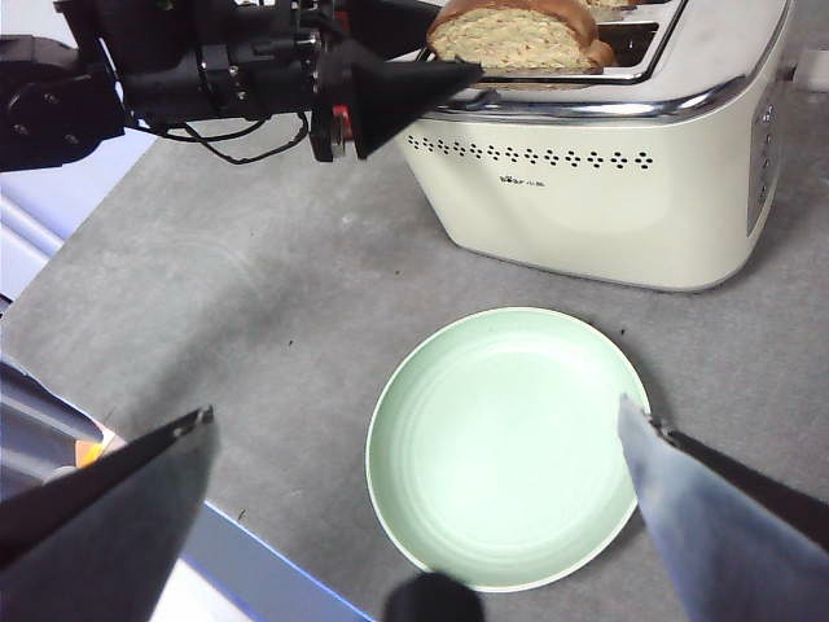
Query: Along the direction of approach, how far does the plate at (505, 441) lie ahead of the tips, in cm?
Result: 24.2 cm
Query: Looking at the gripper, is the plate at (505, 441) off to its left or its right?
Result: Right
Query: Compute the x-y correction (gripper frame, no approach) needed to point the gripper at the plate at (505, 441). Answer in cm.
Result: Right 5.9 cm and down 16.9 cm
